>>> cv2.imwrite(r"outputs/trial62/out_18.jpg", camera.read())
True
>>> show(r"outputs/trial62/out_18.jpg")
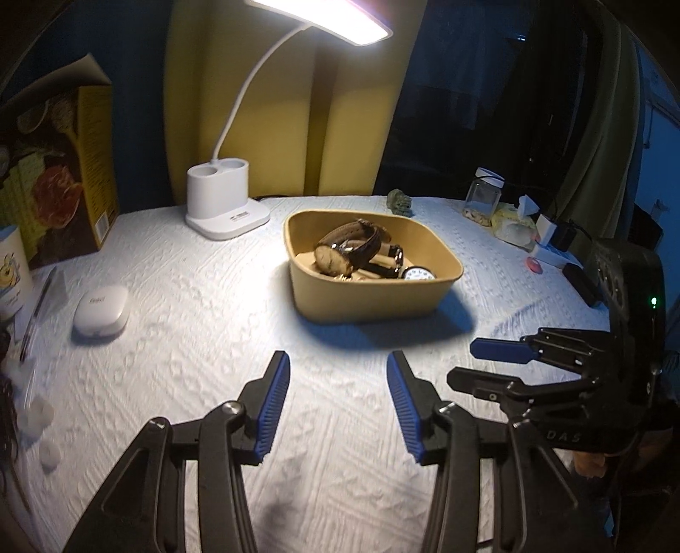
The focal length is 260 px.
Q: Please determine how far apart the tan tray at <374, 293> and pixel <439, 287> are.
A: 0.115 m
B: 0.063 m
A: B: 0.063 m
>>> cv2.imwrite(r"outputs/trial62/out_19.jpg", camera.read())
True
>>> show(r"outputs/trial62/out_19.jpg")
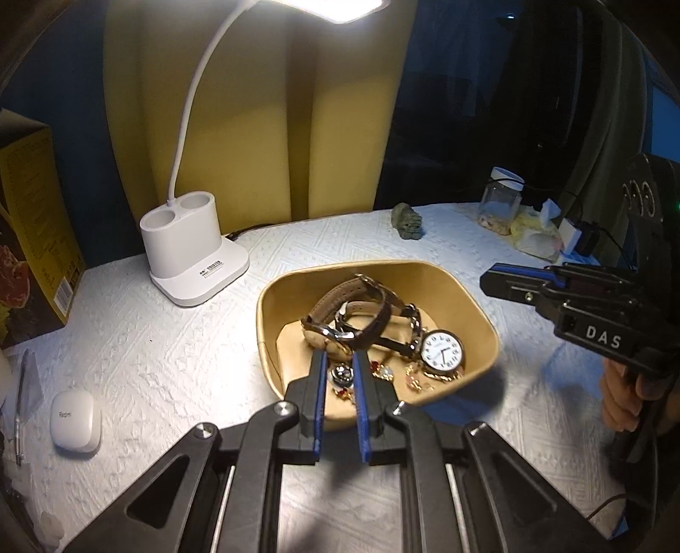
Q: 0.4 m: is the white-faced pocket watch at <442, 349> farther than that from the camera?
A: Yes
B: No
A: B: No
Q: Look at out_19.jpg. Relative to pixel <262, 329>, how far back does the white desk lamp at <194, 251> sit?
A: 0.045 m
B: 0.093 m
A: B: 0.093 m
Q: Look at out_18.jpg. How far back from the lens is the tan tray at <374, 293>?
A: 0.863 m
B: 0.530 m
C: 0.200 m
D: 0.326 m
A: C: 0.200 m
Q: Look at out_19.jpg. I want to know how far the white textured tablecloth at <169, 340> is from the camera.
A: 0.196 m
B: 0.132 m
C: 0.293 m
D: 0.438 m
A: A: 0.196 m
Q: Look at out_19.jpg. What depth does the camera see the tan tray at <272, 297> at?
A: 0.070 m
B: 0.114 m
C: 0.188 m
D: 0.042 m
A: C: 0.188 m
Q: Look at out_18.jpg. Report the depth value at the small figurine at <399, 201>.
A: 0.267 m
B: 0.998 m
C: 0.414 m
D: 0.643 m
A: C: 0.414 m
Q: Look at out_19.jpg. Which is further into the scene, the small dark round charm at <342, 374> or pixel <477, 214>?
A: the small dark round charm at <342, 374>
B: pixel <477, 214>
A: B: pixel <477, 214>
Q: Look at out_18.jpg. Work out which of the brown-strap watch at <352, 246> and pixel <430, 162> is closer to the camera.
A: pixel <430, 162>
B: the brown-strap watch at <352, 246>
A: B: the brown-strap watch at <352, 246>
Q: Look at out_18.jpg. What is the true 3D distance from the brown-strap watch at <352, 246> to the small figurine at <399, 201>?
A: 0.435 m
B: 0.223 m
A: B: 0.223 m
